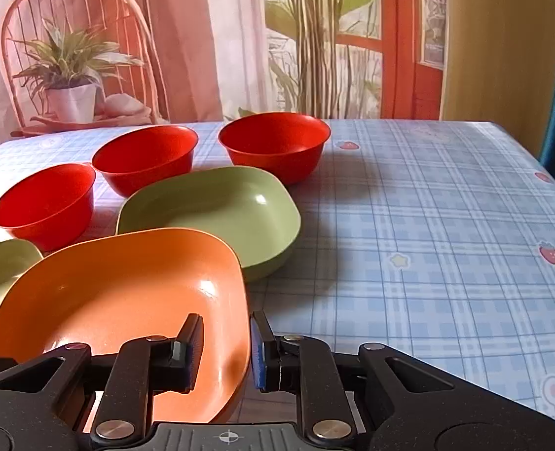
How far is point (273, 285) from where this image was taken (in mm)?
275

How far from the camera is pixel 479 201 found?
35.5 centimetres

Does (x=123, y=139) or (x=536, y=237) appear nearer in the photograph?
(x=536, y=237)

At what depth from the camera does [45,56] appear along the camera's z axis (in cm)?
62.0

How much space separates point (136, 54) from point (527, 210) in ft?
2.172

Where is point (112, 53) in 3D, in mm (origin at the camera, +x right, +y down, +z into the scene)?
(-301, -332, 607)

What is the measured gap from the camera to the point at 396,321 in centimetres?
24.2

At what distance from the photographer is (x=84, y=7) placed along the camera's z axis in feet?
1.792

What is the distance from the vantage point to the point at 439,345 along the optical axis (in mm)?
222

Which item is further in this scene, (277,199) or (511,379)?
(277,199)

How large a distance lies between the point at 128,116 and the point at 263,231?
526 mm

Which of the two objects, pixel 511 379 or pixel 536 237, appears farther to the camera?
pixel 536 237

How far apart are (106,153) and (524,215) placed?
46.4 centimetres

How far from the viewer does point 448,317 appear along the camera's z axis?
0.788 ft

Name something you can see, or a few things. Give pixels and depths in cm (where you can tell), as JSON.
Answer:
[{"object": "orange plate", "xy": [129, 285]}, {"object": "blue checked cloth", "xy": [439, 236], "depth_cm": 31.4}]

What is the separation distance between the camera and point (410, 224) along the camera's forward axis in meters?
0.329

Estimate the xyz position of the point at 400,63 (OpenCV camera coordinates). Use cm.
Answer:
(20.6, -25.9, 54.1)

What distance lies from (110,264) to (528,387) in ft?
0.889
